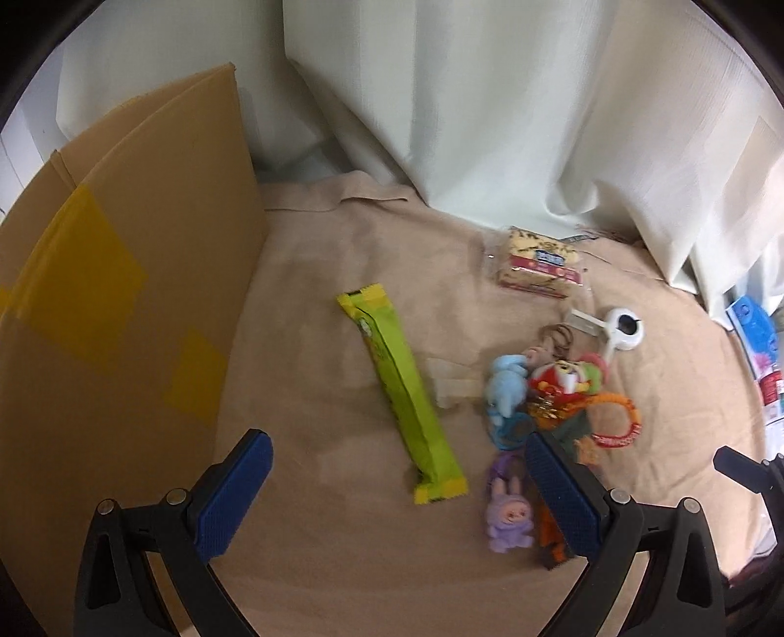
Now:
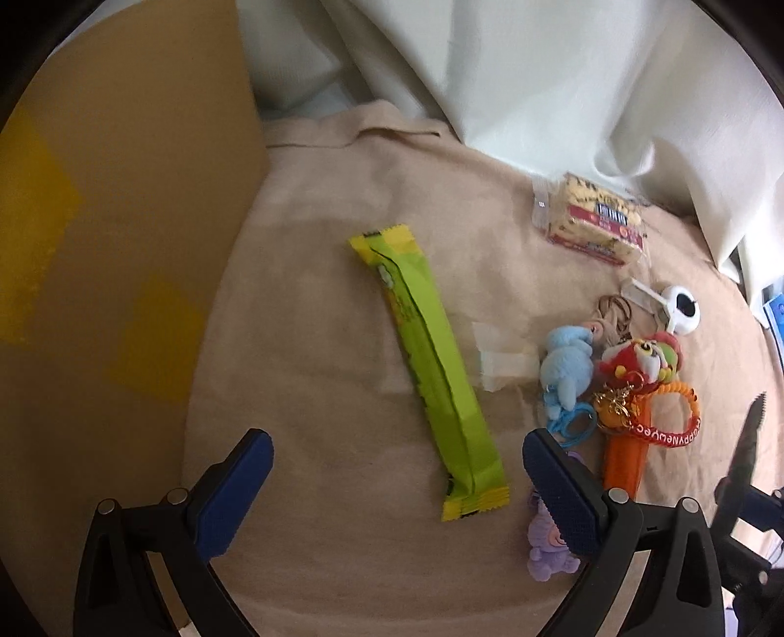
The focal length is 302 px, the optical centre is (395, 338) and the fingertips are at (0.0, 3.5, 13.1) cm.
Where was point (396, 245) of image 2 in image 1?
[372, 301]
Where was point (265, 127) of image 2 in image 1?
[263, 191]
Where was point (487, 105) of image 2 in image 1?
[446, 170]
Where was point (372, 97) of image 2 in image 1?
[350, 166]
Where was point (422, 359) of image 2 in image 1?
[393, 387]
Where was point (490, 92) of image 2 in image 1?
[448, 158]
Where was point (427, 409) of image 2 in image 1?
[399, 421]
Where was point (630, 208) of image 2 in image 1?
[569, 250]
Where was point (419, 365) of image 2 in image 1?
[392, 390]
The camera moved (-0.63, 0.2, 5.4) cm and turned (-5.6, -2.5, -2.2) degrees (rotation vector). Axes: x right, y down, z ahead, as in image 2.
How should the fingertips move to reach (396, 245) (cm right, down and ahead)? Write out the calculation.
Same point in image 1: (372, 301)
Lens distortion: too large to triangulate
Estimated depth ≈ 14.6 cm
Right of the camera = (x − centre x) × depth / focal length = (396 − 395) × 14.6 / 302 = 0.0 cm
Down from the camera = (y − centre y) × depth / focal length = (245 − 338) × 14.6 / 302 = -4.5 cm
Offset = (right, down, depth) − fingertips = (0.0, -4.5, 14.6) − (0.0, 3.5, 13.1) = (0.0, -8.0, 1.5) cm
Between the fingers? no
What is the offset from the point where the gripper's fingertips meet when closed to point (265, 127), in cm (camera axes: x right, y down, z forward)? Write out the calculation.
Same point in image 1: (263, 191)
Lens distortion: too large to triangulate
Estimated depth ≈ 19.7 cm
Right of the camera ≈ -11.3 cm
Down from the camera ≈ -18.3 cm
Offset = (right, down, depth) − fingertips = (-11.3, -18.3, 19.7) − (0.0, 3.5, 13.1) = (-11.3, -21.8, 6.6) cm
Between the fingers? no
